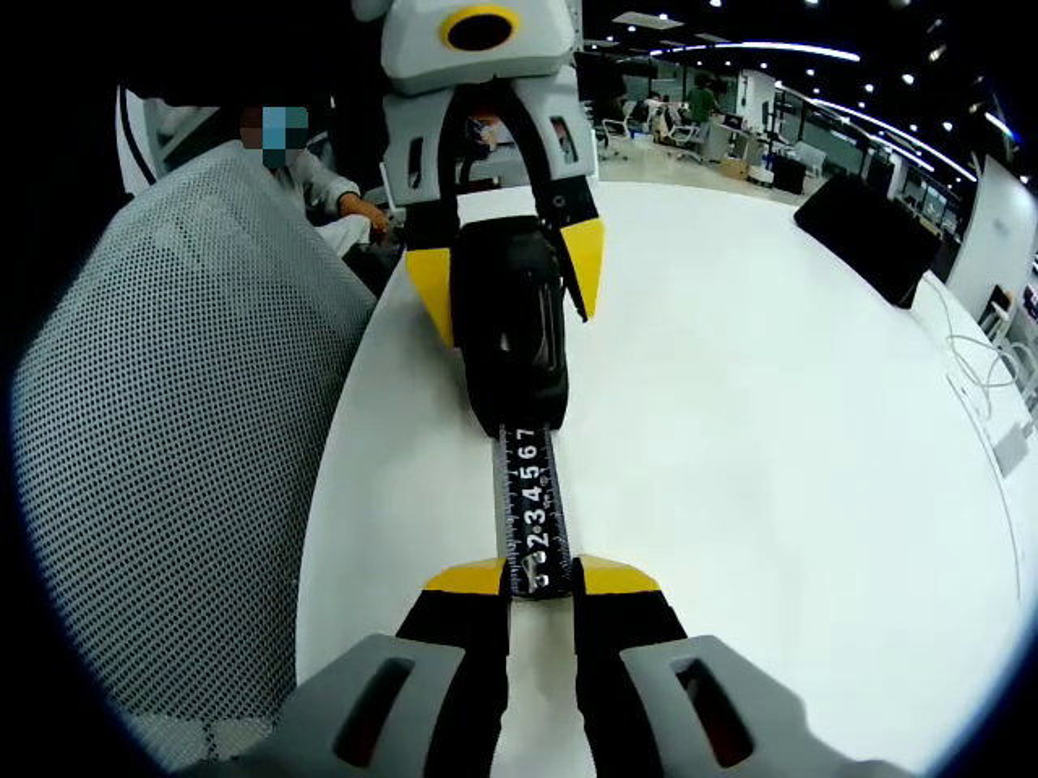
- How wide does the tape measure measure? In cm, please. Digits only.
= 2.3
